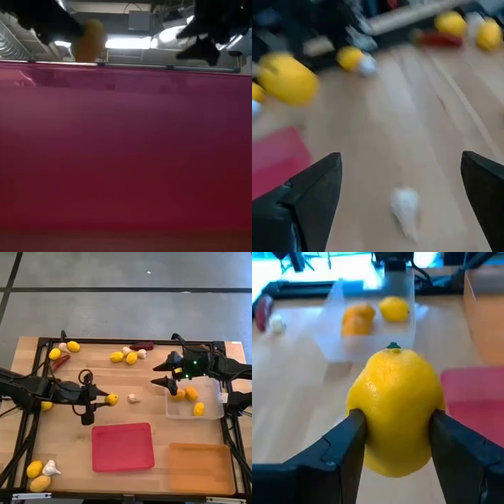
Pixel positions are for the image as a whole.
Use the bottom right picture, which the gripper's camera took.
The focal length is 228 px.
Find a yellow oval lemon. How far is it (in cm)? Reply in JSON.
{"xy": [396, 409], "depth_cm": 9.1}
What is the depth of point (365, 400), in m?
0.097
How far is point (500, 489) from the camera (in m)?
0.053
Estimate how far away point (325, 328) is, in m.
0.460
